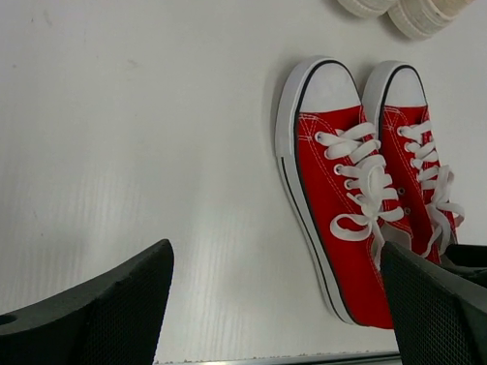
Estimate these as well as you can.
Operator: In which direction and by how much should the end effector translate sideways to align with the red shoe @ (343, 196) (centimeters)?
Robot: right by 5.4 cm
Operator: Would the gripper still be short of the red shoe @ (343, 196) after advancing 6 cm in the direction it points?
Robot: yes
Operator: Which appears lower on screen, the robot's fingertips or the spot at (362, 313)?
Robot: the spot at (362, 313)
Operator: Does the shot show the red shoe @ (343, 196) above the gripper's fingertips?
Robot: yes
